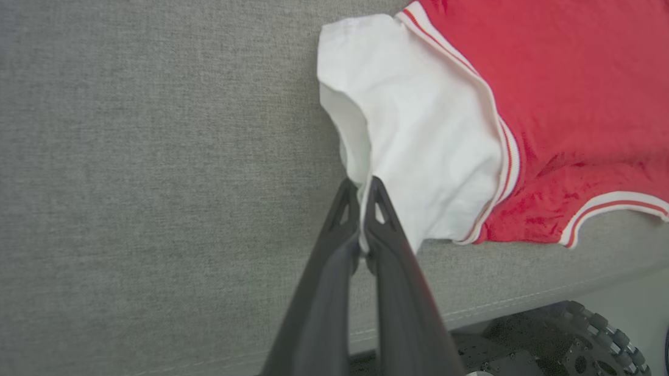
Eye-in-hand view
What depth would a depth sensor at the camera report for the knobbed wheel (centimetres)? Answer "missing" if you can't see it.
38.1 cm
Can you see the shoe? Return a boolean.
False
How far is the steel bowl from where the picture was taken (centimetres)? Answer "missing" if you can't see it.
missing
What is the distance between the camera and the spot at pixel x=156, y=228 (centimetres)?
14.0 cm
